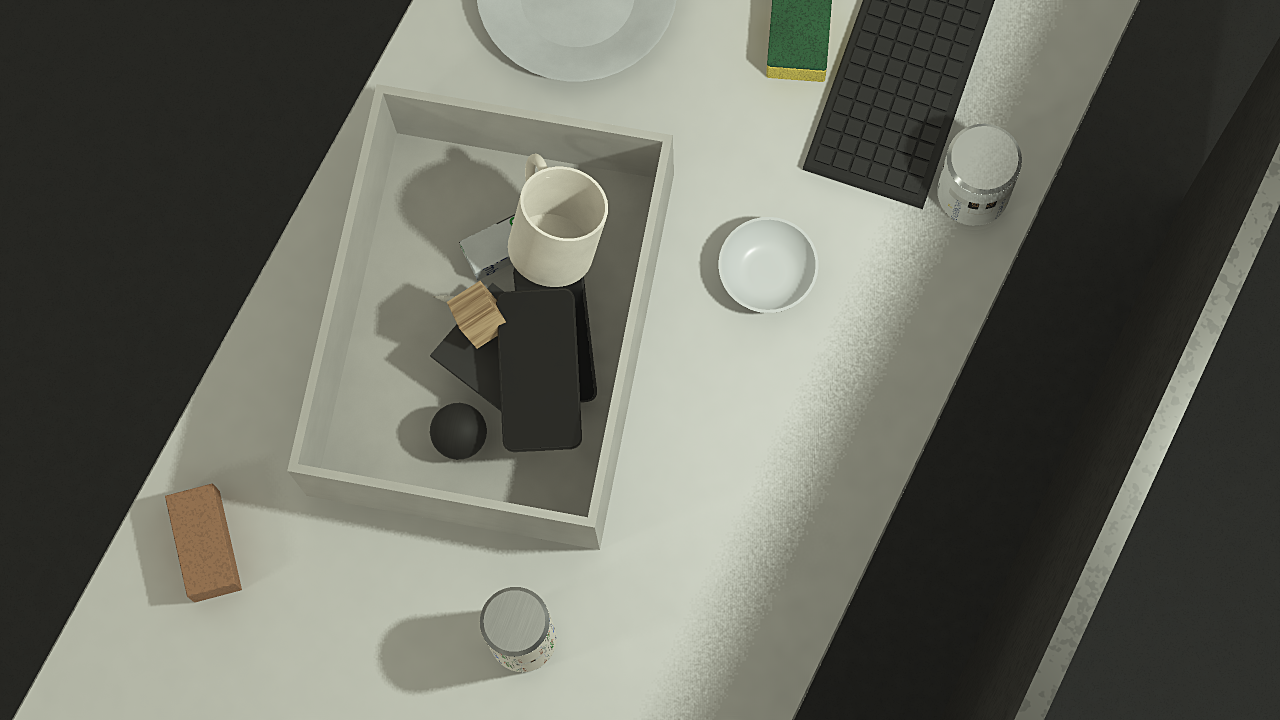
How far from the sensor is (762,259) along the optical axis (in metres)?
2.546

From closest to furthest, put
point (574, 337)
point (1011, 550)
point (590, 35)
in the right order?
1. point (574, 337)
2. point (590, 35)
3. point (1011, 550)

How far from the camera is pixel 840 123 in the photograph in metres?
2.567

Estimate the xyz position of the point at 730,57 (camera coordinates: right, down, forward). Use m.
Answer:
(0.095, -0.316, 2.606)

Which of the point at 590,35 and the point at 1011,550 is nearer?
the point at 590,35

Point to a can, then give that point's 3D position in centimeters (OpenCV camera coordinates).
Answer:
(518, 629), at (-11.4, 25.3, 233.8)

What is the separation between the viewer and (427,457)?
250.3 cm

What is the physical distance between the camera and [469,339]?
8.030 feet

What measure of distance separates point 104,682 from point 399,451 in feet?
1.207

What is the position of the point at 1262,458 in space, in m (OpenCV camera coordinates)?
(0.833, 0.132, 3.335)

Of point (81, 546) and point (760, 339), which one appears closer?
point (760, 339)

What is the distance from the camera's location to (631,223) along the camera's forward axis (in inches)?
100.78

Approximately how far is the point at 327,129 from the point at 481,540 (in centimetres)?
115.4

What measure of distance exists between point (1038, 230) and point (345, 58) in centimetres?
99.7

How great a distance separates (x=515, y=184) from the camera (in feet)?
8.443

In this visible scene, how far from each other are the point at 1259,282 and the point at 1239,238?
58.08 inches

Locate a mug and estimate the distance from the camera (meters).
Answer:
(556, 224), 2.506 meters

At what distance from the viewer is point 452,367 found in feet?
8.103

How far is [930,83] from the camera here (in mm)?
2575
